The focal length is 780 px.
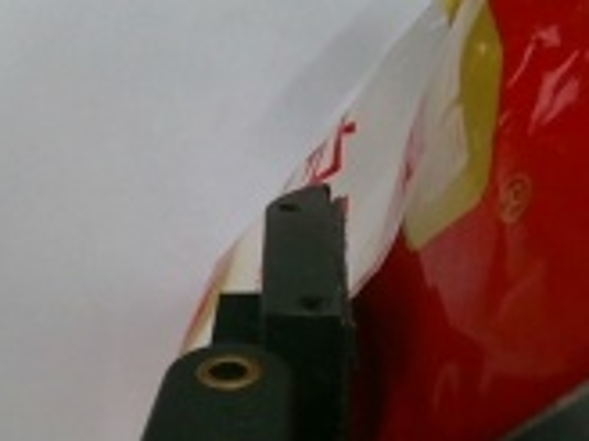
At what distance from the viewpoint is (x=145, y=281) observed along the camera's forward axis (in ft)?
0.828

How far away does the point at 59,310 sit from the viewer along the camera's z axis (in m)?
0.238

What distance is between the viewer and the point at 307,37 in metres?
0.336

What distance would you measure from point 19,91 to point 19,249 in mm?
65

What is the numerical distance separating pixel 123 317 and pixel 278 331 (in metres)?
0.171

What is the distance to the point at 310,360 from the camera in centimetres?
8.2

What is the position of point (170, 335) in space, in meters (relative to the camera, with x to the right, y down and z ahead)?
(-0.039, 0.036, 0.245)

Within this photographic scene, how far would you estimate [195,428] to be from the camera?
67 millimetres

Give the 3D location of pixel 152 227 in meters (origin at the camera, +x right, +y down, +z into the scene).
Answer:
(-0.048, 0.003, 0.263)

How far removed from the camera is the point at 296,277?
0.288ft

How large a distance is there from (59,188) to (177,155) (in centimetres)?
4.4

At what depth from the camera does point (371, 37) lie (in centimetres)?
34.8

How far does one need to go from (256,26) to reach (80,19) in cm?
7.2

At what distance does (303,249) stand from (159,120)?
0.677 feet

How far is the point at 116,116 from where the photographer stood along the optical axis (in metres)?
0.284

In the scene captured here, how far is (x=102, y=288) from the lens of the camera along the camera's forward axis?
0.246 metres

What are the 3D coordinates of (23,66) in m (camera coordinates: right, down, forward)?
(-0.099, -0.056, 0.283)
